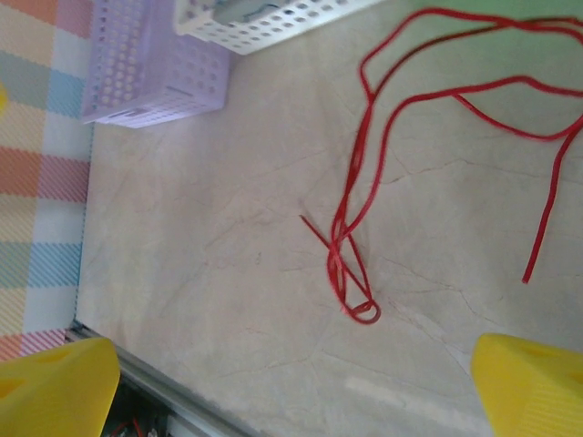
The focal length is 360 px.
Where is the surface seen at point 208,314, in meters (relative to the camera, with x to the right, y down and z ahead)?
(-0.090, 0.108, 0.408)

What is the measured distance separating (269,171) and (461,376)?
0.237m

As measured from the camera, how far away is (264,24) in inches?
12.79

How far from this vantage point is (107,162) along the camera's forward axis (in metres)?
0.653

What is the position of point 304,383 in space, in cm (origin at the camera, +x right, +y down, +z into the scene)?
(1.5, 14.1, 30.7)

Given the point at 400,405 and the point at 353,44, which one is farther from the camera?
the point at 353,44

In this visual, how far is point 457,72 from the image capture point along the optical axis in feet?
0.793

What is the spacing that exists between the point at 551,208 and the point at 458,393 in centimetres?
12.6

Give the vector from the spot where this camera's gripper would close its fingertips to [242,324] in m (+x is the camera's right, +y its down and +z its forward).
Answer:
(-0.047, 0.072, 0.274)

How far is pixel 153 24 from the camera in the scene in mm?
565

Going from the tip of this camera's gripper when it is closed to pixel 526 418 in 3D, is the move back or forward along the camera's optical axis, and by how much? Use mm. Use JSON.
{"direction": "back", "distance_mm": 19}

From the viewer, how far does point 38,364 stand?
0.250 ft

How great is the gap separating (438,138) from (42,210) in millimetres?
741

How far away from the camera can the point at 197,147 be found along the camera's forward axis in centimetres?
45.3

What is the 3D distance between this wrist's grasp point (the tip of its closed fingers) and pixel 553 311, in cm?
17.9

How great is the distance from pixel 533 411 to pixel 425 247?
18.2 cm

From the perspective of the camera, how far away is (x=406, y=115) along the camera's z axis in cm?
26.4

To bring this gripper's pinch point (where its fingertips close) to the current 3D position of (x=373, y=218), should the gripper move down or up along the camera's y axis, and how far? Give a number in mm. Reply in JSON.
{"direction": "up", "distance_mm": 36}

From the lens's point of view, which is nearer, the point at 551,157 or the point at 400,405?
the point at 551,157

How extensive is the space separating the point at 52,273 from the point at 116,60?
44.2 cm

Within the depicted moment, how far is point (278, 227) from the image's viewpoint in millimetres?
345

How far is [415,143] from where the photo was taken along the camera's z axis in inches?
10.14

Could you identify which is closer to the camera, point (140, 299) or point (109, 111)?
point (109, 111)

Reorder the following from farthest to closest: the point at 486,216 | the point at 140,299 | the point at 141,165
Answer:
the point at 141,165
the point at 140,299
the point at 486,216

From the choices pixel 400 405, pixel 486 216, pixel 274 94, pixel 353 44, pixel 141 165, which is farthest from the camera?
pixel 141 165

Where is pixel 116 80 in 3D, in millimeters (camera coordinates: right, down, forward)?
(-263, -214, 546)

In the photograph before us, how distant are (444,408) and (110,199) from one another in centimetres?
59.5
